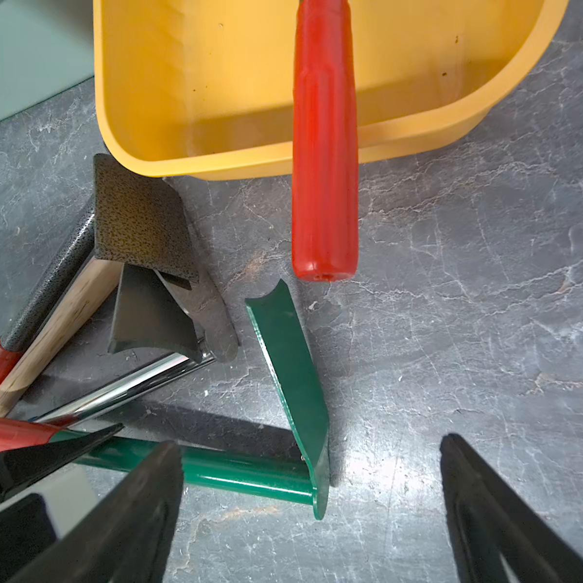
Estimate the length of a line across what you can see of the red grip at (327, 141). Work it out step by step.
Real size ≈ 2.6 cm
Endpoints: (293, 141), (357, 141)
Size in the image = 357 − 293 = 64 px
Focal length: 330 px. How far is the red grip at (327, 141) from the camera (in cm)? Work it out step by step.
Distance = focal length × real size / size in the image = 330 × 2.6 / 64 = 13.4 cm
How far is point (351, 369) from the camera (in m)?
0.22
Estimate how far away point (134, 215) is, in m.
0.22
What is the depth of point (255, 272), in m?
0.25
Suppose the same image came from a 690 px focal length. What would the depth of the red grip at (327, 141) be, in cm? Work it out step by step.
Distance = focal length × real size / size in the image = 690 × 2.6 / 64 = 28.0 cm
